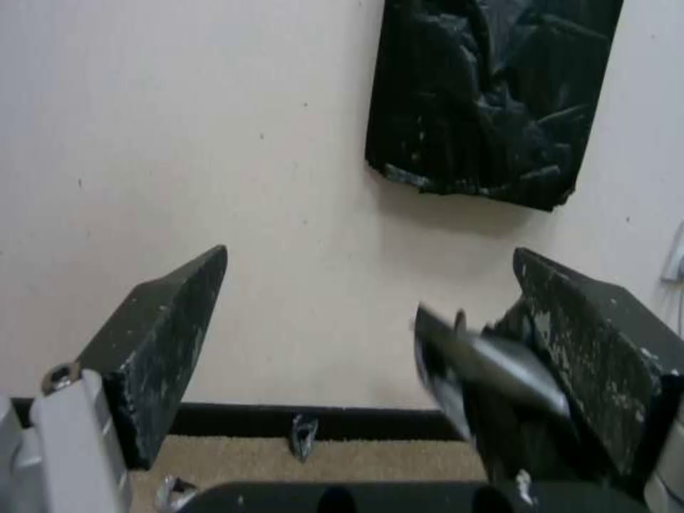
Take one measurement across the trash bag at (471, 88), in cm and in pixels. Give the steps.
Physical span ≈ 30.8 cm
Opposite edges: (374, 75), (595, 106)
Apparent span = √((595 − 374)² + (106 − 75)²) = 223 px
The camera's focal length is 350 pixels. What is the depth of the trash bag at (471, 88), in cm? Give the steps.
Distance = focal length × physical span / apparent span = 350 × 30.8 / 223 = 48.3 cm
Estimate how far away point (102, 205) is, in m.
0.51
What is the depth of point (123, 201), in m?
0.52
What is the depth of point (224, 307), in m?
0.59
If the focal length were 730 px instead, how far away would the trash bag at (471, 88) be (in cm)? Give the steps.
Distance = focal length × physical span / apparent span = 730 × 30.8 / 223 = 100.8 cm
